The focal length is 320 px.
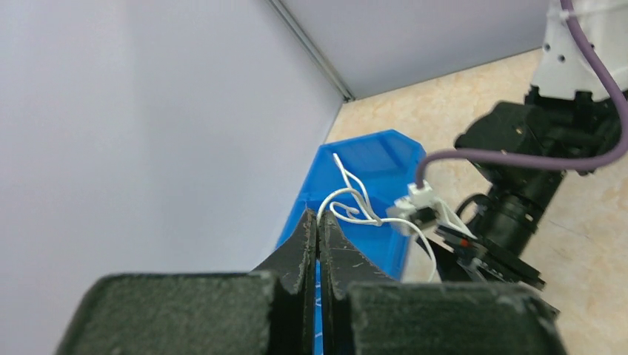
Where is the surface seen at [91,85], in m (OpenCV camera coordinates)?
(-0.432, -0.175, 0.600)

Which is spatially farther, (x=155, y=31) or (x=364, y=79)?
(x=364, y=79)

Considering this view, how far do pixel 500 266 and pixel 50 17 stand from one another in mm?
787

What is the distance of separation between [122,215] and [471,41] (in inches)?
35.46

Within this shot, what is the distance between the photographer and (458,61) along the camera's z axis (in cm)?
86.4

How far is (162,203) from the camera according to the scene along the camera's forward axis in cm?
68.3

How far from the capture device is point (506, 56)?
80.1 cm

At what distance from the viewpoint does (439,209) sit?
1.027 ft

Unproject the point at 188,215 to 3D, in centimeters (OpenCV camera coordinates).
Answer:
(-29.6, 8.6, 72.2)

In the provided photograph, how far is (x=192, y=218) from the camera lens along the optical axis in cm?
72.7

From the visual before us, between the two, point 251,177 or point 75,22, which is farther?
point 251,177

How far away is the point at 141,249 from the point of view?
0.649m

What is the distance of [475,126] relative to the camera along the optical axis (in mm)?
303

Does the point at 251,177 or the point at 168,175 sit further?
the point at 251,177

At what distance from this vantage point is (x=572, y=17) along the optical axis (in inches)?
10.74

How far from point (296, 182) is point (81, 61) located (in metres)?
0.575

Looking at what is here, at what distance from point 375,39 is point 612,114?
0.715m
